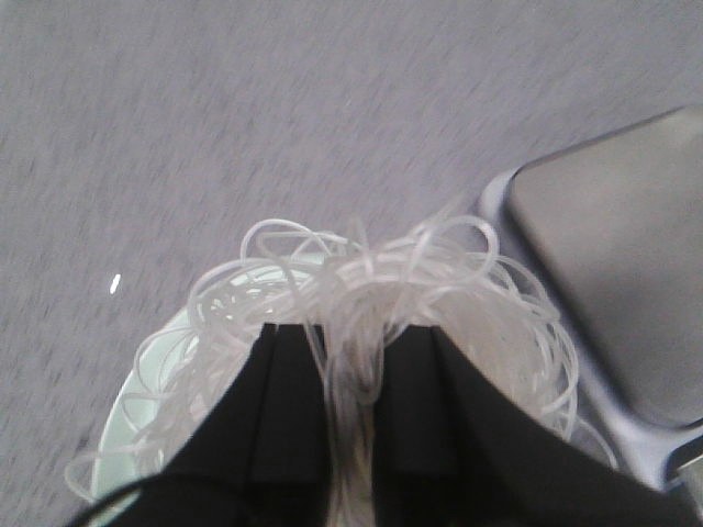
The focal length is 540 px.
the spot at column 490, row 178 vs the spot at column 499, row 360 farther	The spot at column 490, row 178
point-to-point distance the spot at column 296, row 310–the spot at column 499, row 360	5 cm
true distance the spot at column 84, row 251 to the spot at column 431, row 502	28 cm
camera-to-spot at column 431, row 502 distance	8 cm
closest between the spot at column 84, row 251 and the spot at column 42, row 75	The spot at column 84, row 251
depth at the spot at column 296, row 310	13 cm
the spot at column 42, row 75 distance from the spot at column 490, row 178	31 cm
